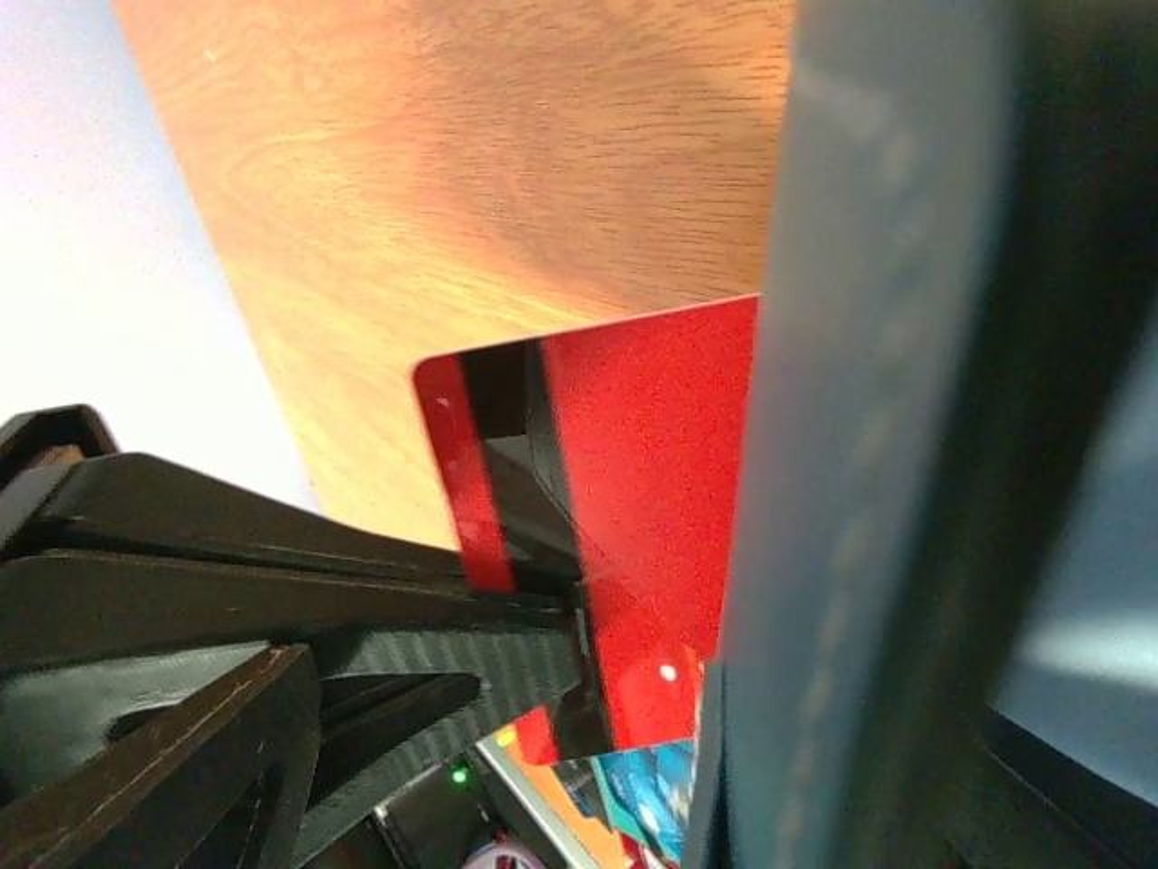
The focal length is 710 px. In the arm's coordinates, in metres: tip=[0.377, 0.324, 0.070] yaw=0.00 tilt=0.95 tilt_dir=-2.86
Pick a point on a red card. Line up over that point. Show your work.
Red card: at (634, 489)
Where the gripper would land: (714, 592)
Gap right in the image ≈ -0.012 m
Gap up in the image ≈ 0.016 m
Image right, in the arm's axes = (cos(yaw), sin(yaw)) = (cos(0.00), sin(0.00)) = (1.000, 0.000)
Image up, in the arm's axes = (-sin(yaw), cos(yaw)) = (0.000, 1.000)
Move = gap right · image right + gap up · image up = -0.012 · (1.000, 0.000) + 0.016 · (0.000, 1.000) = (-0.012, 0.016) m
New position = tip + move = (0.377, 0.324) + (-0.012, 0.016) = (0.365, 0.340) m
Distance to move = √((-0.012)² + 0.016²) = 0.02000 m
Lined up before moving (within 0.02 m)? 0.02000 ≥ 0.02, so no
